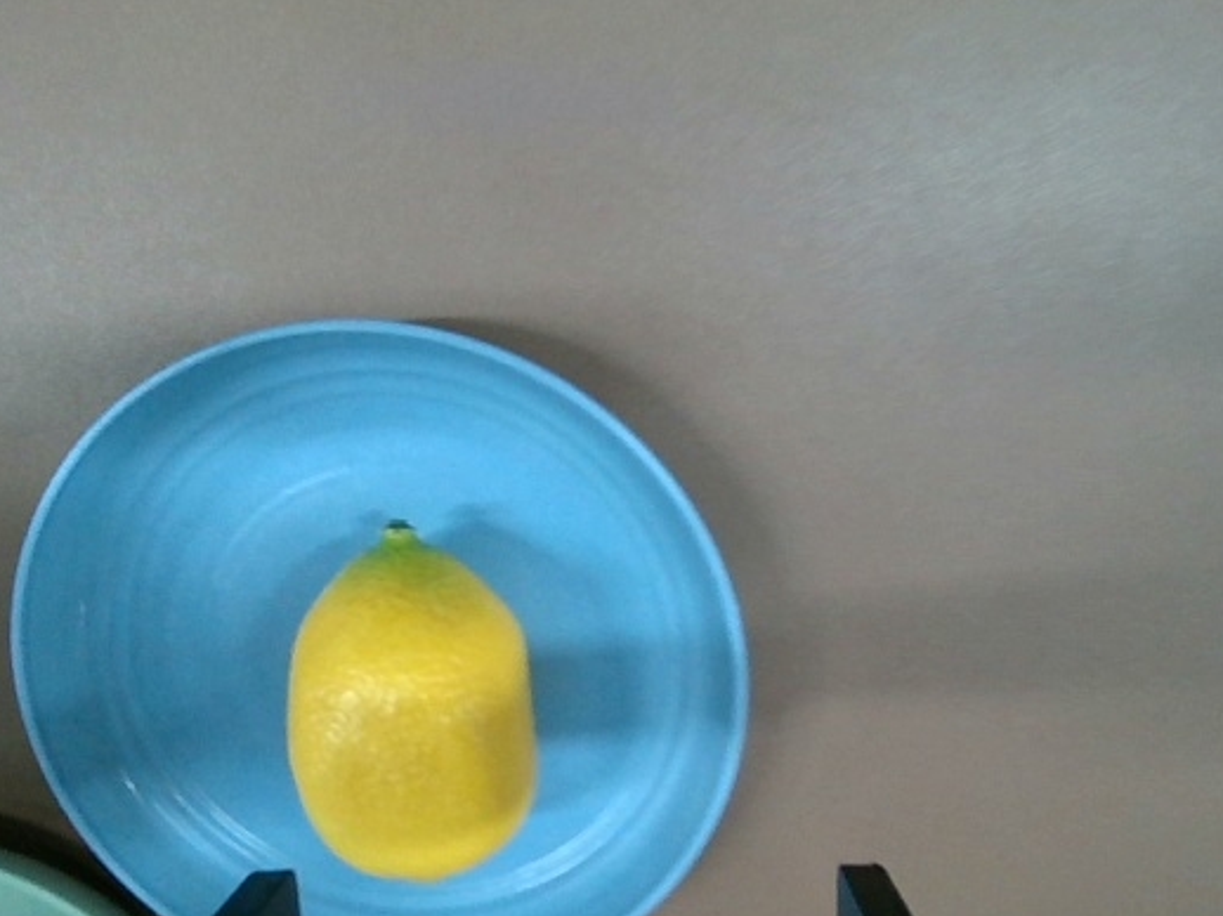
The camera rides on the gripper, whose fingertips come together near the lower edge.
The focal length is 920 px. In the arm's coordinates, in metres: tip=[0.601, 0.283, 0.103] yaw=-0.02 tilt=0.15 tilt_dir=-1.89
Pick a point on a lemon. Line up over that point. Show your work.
Lemon: pixel (414, 733)
Going straight down, the gripper lands at: (604, 670)
Gap right in the image ≈ -0.039 m
Gap up in the image ≈ 0.007 m, after correcting for the viewing angle (in raw pixels, the point is below the landing spot)
Image right, in the arm's axes = (cos(yaw), sin(yaw)) = (cos(-0.02), sin(-0.02)) = (1.000, -0.020)
Image up, in the arm's axes = (-sin(yaw), cos(yaw)) = (0.020, 1.000)
Move = gap right × image right + gap up × image up = -0.039 × (1.000, -0.020) + 0.007 × (0.020, 1.000) = (-0.039, 0.008) m
Target = tip + move = (0.601, 0.283) + (-0.039, 0.008) = (0.562, 0.291) m
Distance to move = √((-0.039)² + 0.008²) = 0.040 m
Lined up already (within 0.02 m)? 0.040 ≥ 0.02, so no
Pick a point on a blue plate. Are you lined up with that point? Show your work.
Blue plate: pixel (225, 489)
Going straight down, the gripper lands at: (604, 670)
Gap right in the image ≈ -0.101 m
Gap up in the image ≈ 0.053 m
Image right, in the arm's axes = (cos(yaw), sin(yaw)) = (cos(-0.02), sin(-0.02)) = (1.000, -0.020)
Image up, in the arm's axes = (-sin(yaw), cos(yaw)) = (0.020, 1.000)
Move = gap right × image right + gap up × image up = -0.101 × (1.000, -0.020) + 0.053 × (0.020, 1.000) = (-0.100, 0.055) m
Target = tip + move = (0.601, 0.283) + (-0.100, 0.055) = (0.501, 0.338) m
Distance to move = √((-0.100)² + 0.055²) = 0.114 m
Lined up (within 0.02 m)? 0.114 ≥ 0.02, so no
